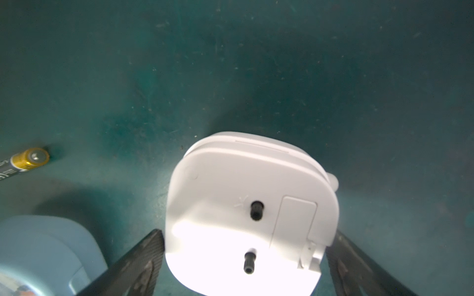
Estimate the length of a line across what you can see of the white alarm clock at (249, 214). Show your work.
True size ≈ 8.9 cm
Edges: (166, 210), (338, 220)
Size in the image = √((338 - 166)² + (220 - 210)²) = 172 px
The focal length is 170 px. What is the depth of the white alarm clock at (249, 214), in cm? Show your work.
Depth = focal length · true size / size in the image = 170 · 8.9 / 172 = 8.8 cm
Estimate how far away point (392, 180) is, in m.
0.117
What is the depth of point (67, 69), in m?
0.124
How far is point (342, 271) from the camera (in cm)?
8.1
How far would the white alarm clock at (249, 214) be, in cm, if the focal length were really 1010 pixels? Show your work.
Depth = focal length · true size / size in the image = 1010 · 8.9 / 172 = 52.3 cm
